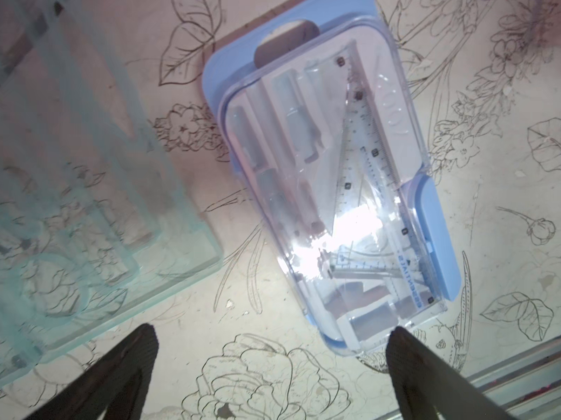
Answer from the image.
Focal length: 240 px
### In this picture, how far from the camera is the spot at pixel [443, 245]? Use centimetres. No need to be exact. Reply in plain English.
The distance between the lens and the spot at pixel [443, 245] is 16 cm.

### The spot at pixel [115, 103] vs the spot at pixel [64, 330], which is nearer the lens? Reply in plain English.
Of the spot at pixel [115, 103] and the spot at pixel [64, 330], the camera is closer to the spot at pixel [115, 103].

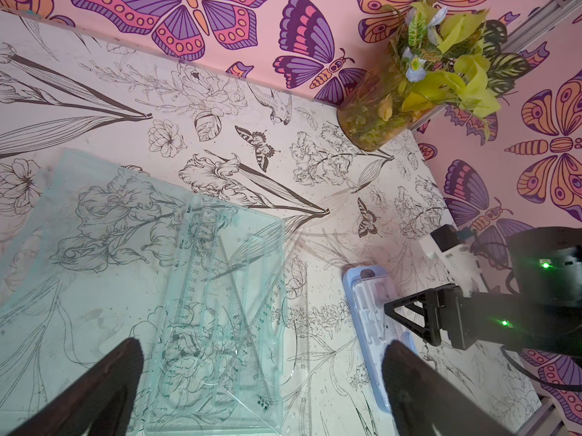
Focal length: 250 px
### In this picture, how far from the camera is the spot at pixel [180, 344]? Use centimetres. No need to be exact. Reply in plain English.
The distance between the lens and the spot at pixel [180, 344] is 27 cm.

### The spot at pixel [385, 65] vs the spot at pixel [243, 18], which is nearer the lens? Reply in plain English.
Of the spot at pixel [385, 65] and the spot at pixel [243, 18], the camera is closer to the spot at pixel [243, 18].

